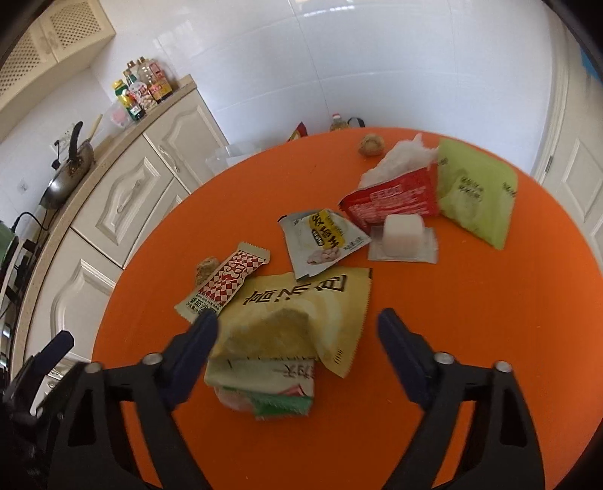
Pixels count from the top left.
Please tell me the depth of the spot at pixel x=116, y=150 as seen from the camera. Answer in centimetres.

Depth: 49.1 centimetres.

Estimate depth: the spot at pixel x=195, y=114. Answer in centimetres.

That's 80.4 centimetres.

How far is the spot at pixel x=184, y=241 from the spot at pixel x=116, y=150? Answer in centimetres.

Roughly 57.5 centimetres in a straight line.

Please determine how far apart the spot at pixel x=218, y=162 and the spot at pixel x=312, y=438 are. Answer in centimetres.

About 94.6 centimetres, straight-line.

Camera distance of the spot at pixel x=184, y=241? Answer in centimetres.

The depth is 21.9 centimetres.

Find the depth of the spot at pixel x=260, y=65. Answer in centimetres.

It's about 68.8 centimetres away.

